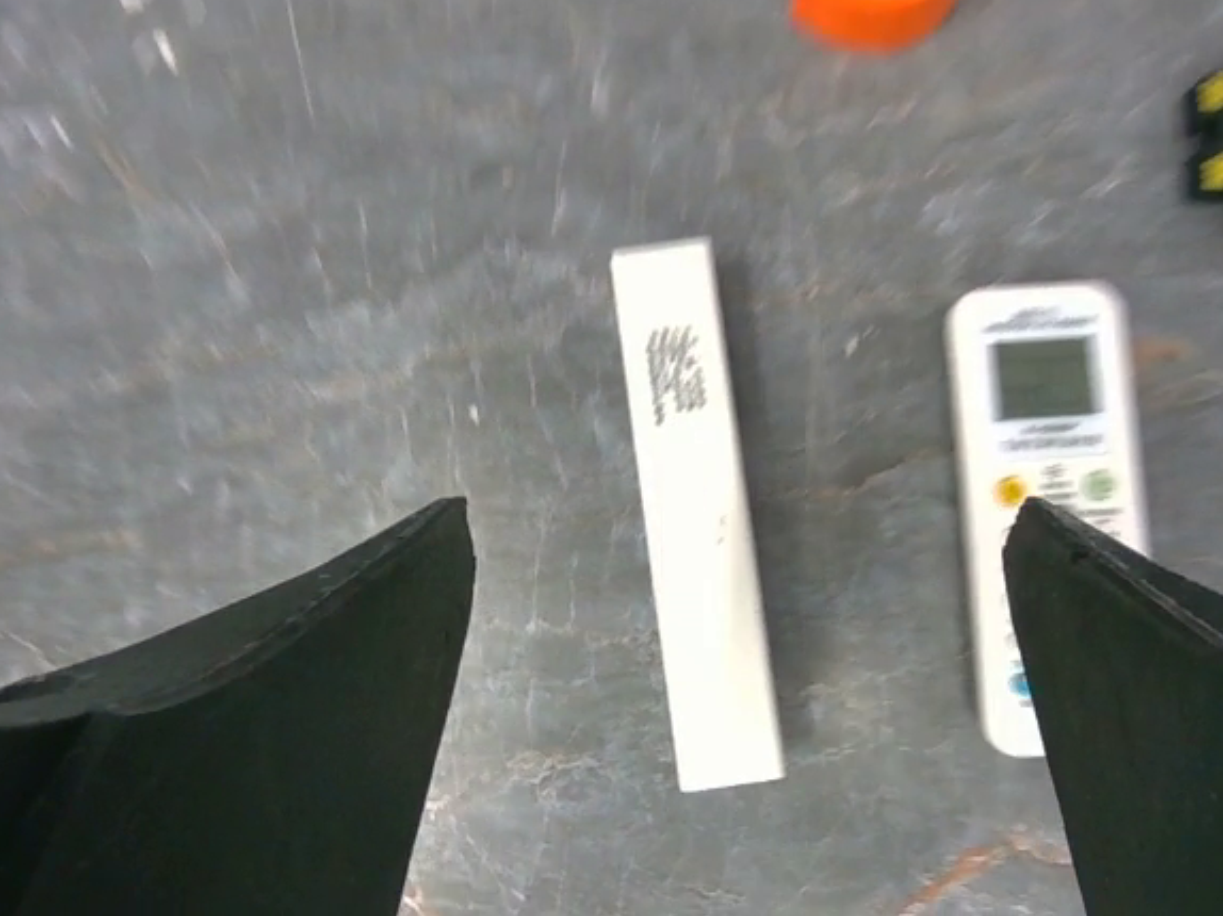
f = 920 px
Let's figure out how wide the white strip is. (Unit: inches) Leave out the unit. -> 1.1
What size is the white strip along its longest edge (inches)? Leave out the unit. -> 5.9
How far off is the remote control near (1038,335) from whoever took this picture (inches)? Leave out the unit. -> 10.4
